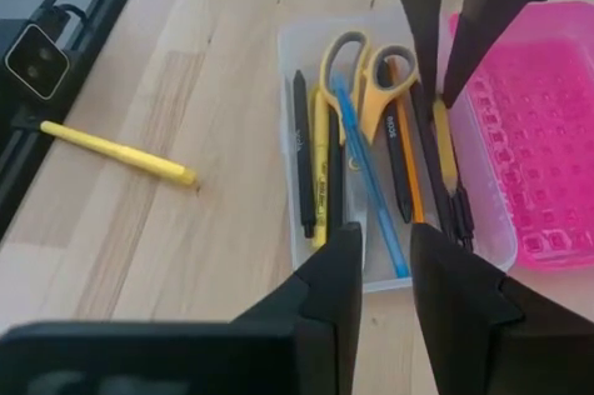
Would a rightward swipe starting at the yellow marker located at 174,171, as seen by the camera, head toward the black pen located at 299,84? Yes
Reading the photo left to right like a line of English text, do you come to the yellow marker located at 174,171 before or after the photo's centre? Before
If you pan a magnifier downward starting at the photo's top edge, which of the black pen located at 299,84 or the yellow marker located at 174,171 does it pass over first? The black pen
